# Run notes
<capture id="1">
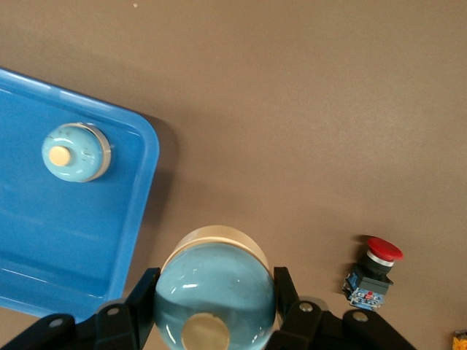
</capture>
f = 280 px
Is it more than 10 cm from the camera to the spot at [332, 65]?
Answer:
yes
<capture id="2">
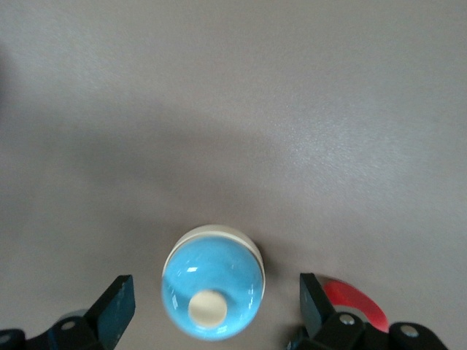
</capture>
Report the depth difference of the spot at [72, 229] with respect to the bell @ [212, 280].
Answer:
about 4 cm
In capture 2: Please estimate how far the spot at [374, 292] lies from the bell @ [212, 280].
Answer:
about 11 cm
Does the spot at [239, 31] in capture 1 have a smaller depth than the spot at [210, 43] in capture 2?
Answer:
no
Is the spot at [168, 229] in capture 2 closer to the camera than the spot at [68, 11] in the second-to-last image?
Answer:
yes
